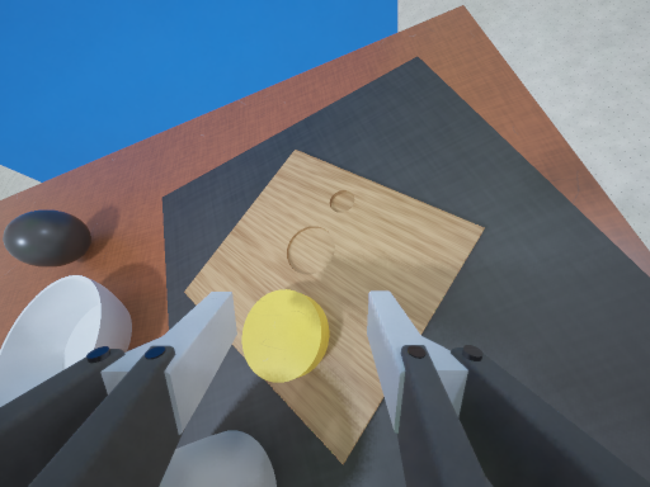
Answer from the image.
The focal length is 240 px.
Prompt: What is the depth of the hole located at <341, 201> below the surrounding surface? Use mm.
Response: 4

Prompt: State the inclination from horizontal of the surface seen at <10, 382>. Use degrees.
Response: 71

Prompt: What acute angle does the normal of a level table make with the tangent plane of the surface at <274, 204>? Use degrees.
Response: 90

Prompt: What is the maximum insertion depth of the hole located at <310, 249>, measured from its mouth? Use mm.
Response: 3

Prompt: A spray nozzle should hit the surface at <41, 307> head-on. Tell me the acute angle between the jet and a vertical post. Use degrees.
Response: 73

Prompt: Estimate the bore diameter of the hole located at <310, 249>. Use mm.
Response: 36

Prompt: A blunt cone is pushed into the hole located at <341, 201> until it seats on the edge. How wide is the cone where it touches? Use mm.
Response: 19

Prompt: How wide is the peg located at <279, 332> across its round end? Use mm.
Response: 50

